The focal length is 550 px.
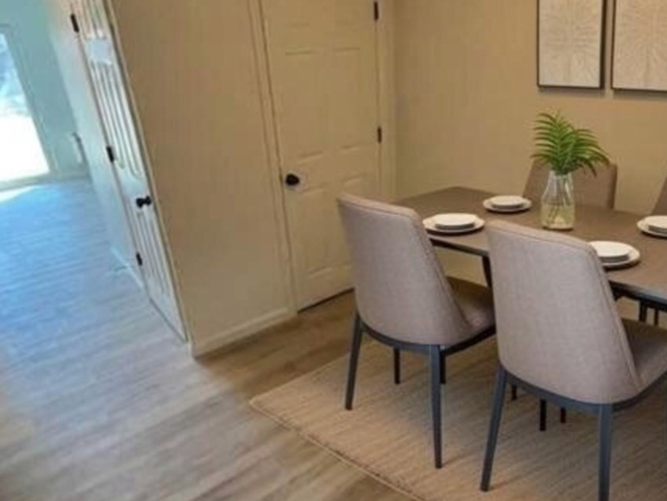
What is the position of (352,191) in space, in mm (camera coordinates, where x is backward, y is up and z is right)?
(-3574, 384, 137)

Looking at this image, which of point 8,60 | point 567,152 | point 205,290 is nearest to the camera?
point 567,152

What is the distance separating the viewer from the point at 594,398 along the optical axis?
5.22 ft

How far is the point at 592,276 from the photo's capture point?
1.42 metres

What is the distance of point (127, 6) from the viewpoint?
2481 millimetres

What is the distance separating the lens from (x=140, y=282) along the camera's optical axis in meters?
3.95

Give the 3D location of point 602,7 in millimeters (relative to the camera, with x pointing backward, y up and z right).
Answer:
(-2418, 1105, 1230)

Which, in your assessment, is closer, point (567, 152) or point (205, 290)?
point (567, 152)

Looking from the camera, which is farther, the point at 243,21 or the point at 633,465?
the point at 243,21

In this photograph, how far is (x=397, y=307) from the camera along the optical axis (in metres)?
2.01

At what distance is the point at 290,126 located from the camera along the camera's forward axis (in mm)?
3143

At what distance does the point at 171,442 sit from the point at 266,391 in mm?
500

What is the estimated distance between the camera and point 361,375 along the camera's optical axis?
8.92ft

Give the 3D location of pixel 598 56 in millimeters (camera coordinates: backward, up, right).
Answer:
(-2486, 907, 1243)

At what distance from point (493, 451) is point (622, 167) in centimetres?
151

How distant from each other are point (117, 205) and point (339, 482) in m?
2.59

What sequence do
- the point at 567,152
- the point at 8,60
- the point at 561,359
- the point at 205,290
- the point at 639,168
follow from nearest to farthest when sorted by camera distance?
the point at 561,359, the point at 567,152, the point at 639,168, the point at 205,290, the point at 8,60

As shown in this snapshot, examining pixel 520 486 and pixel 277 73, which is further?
pixel 277 73

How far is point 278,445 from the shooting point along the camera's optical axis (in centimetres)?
229

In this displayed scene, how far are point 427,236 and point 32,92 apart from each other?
725 cm

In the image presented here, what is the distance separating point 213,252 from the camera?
299 centimetres

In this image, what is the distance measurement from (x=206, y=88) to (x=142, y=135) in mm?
402

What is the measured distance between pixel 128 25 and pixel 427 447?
2.23 metres
